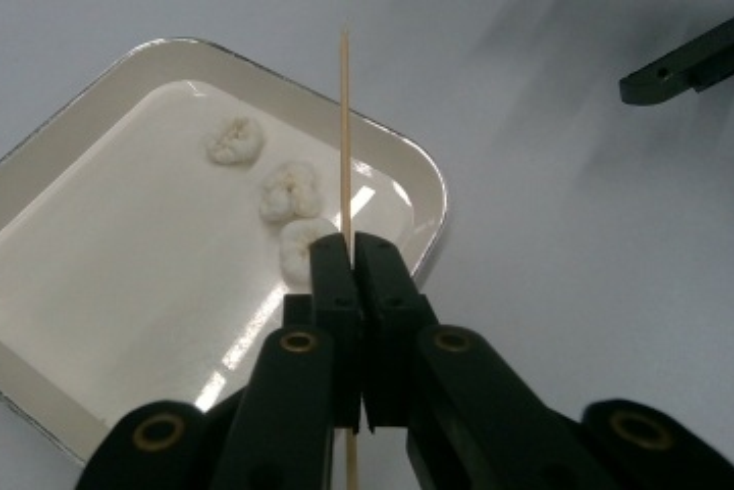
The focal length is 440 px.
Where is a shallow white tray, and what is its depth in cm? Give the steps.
Pixel: (94, 288)
Edge pixels: (7, 401), (274, 74)
Size in pixels = sqrt((274 - 7)**2 + (401 - 74)**2) = 422 px
True size ~ 15.1 cm
Distance = focal length * true size / size in pixels = 440 * 15.1 / 422 = 15.7 cm
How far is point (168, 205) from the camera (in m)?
0.18
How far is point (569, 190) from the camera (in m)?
0.18
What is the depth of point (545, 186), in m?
0.19
